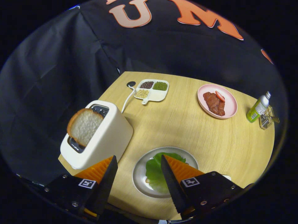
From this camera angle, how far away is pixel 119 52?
28.56 inches

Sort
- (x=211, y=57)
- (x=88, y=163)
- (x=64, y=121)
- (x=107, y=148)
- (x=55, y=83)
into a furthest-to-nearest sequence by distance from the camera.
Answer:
(x=64, y=121) > (x=55, y=83) > (x=211, y=57) > (x=107, y=148) > (x=88, y=163)

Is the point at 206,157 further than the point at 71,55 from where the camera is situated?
No

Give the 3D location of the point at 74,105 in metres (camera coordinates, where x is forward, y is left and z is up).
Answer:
(0.726, 0.648, 0.070)

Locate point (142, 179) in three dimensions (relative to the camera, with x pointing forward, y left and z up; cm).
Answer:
(24.2, 1.4, -23.0)

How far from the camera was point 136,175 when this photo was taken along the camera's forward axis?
244 mm

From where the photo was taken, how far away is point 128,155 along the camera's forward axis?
1.014 ft

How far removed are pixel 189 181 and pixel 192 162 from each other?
0.228 m

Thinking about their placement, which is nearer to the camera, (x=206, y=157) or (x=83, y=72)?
(x=206, y=157)

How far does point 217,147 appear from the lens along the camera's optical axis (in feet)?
0.901

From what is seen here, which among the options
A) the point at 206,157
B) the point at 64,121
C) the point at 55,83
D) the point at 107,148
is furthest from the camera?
the point at 64,121

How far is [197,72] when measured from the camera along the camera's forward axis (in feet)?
1.813

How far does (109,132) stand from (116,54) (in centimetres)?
85.2

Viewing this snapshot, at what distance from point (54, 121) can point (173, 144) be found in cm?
87.3

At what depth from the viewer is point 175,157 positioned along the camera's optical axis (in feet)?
0.882

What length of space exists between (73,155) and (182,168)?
0.225m

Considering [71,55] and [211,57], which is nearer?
[211,57]

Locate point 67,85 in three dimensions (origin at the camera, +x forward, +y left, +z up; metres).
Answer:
(0.616, 0.663, 0.266)

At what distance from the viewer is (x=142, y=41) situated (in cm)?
53.9

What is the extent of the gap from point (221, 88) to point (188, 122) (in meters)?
0.303

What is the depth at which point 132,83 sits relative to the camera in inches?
23.04

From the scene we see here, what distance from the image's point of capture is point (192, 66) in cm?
54.2

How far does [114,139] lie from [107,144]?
29 millimetres
